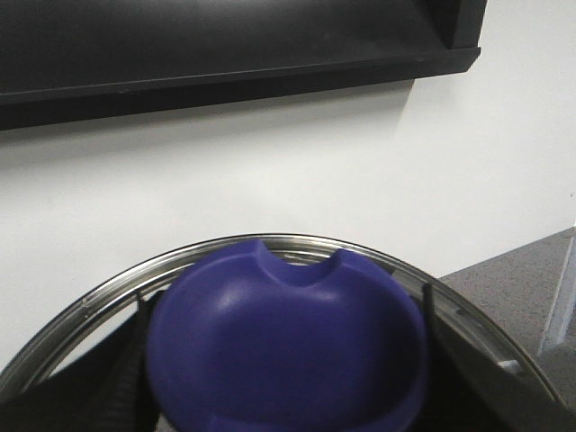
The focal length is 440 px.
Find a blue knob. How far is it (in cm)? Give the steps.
Position in the image: (265, 344)
Opposite edges: (148, 336), (424, 336)
Apparent size = 424 - 148 = 276 px
Actual size ≈ 5.3 cm
Depth = focal length × actual size / apparent size = 440 × 5.3 / 276 = 8.4 cm
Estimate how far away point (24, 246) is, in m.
0.358
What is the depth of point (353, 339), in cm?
9.1
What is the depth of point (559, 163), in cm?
67.1
